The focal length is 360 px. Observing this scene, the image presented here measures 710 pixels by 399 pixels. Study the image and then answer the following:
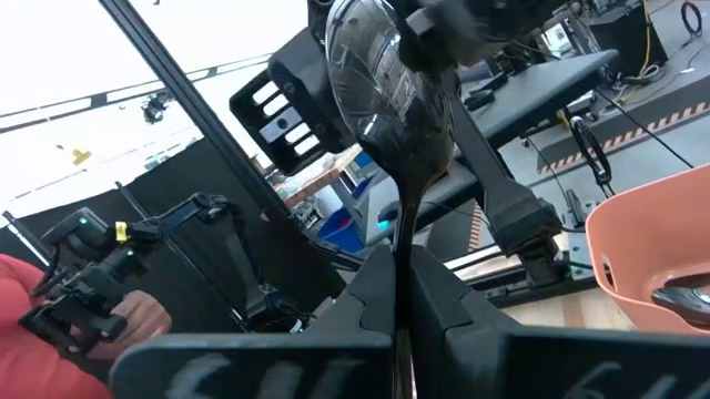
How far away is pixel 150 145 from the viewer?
2691mm

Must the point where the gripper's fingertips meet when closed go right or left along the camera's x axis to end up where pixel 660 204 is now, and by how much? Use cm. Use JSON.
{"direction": "right", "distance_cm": 33.9}

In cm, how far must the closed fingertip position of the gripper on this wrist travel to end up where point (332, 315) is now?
4.7

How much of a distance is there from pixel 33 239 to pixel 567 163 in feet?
10.431

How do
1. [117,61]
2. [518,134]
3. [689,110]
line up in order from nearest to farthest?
[518,134]
[689,110]
[117,61]

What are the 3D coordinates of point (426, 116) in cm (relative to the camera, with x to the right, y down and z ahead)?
(1.7, -2.2, 9.4)

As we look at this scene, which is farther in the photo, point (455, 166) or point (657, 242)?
point (455, 166)

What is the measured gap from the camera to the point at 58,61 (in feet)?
7.696

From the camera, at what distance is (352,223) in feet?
8.164

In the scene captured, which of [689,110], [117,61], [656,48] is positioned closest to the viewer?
[689,110]

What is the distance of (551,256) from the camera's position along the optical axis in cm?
51.6

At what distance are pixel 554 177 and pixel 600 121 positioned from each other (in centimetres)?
96.6

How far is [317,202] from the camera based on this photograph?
11.178ft

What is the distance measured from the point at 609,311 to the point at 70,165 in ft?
9.264

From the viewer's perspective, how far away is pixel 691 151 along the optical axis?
2.015 metres

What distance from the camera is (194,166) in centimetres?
263.3

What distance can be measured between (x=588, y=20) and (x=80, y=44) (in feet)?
14.093

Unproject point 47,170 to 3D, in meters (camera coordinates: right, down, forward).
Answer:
(-1.893, -0.191, 2.148)

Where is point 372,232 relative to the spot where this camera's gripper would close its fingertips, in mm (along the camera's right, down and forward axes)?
(26, 72, 962)

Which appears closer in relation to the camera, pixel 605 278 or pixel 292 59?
pixel 292 59

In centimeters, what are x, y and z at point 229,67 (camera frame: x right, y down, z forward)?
(-132.5, -136.3, 361.6)

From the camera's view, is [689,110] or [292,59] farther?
[689,110]

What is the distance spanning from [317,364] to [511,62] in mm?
1492

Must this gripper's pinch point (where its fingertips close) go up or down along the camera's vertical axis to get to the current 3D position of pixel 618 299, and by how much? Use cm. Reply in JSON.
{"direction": "down", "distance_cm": 6.9}

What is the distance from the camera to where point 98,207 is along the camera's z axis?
2.128 metres

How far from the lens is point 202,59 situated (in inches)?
135.81

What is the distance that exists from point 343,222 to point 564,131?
6.811 feet
